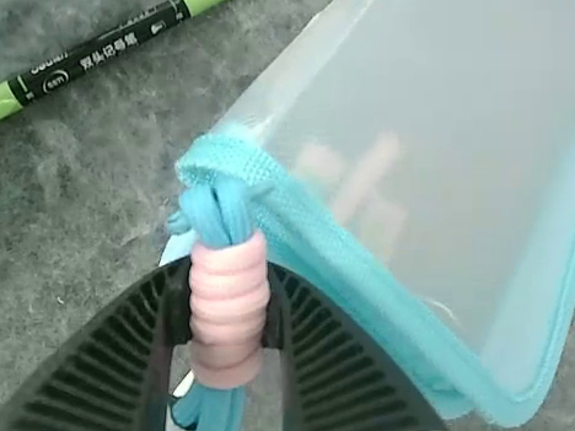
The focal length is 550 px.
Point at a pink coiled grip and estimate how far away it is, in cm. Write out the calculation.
Location: (229, 286)
Opposite edges: (229, 247), (231, 387)
Apparent size = sqrt((231 - 229)^2 + (387 - 247)^2) = 140 px
True size: about 3.2 cm
Distance from the camera = focal length * true size / apparent size = 550 * 3.2 / 140 = 12.6 cm
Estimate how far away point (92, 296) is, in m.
0.22
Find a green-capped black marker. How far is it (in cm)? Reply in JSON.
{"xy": [7, 96], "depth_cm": 21.5}
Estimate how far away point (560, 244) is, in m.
0.25
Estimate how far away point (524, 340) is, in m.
0.23
